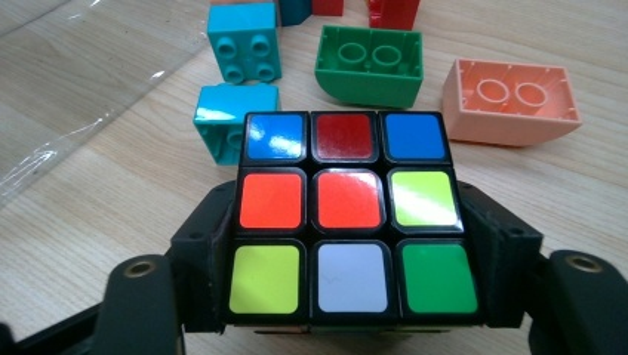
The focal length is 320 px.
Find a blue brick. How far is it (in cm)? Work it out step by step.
Position in the image: (240, 22)
Endpoints: (212, 46), (277, 40)
Size in pixels = sqrt((277 - 212)**2 + (46 - 40)**2) = 65 px
Actual size ~ 3.1 cm
Depth = focal length * actual size / size in pixels = 320 * 3.1 / 65 = 15.3 cm
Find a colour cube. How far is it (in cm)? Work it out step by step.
Position in the image: (350, 258)
Endpoints: (231, 221), (462, 221)
Size in pixels = 462 - 231 = 231 px
Actual size ~ 5.7 cm
Depth = focal length * actual size / size in pixels = 320 * 5.7 / 231 = 7.9 cm
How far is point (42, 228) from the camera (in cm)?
13.6
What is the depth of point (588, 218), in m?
0.133
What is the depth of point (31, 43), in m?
0.191
